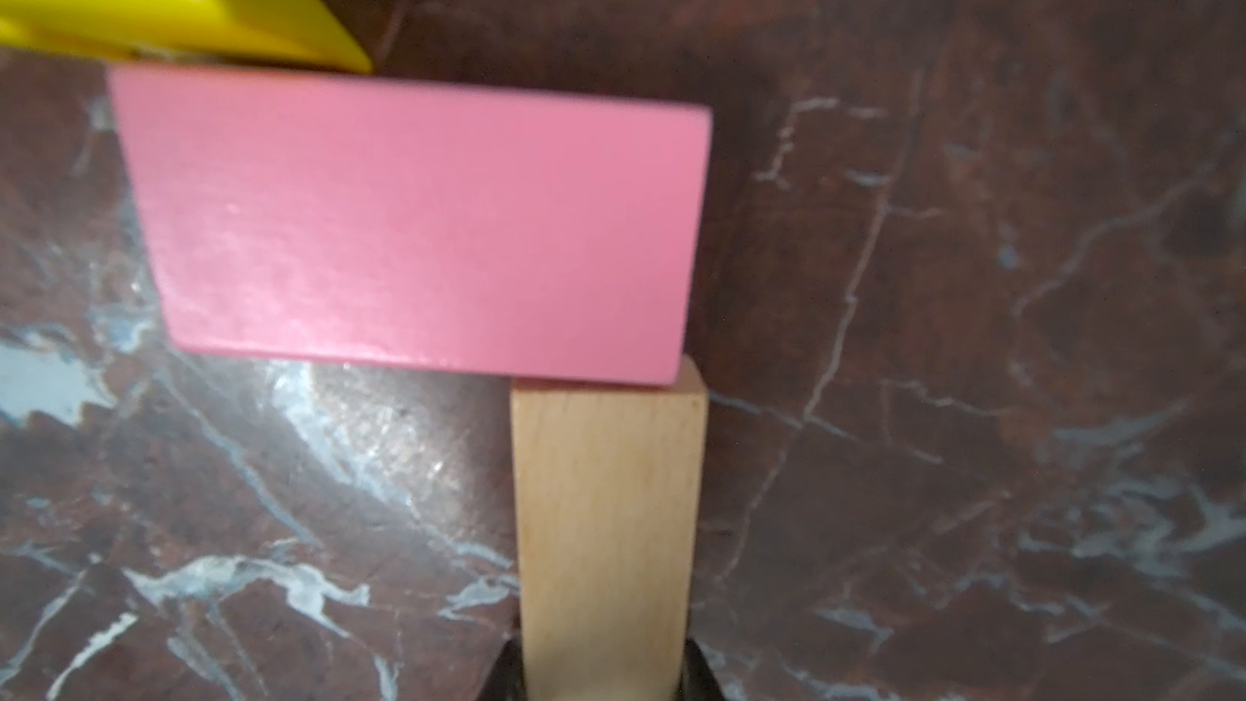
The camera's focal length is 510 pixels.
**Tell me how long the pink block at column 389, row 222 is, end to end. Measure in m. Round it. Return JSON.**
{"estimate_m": 0.06}

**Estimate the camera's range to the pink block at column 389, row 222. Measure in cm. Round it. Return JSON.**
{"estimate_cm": 5}

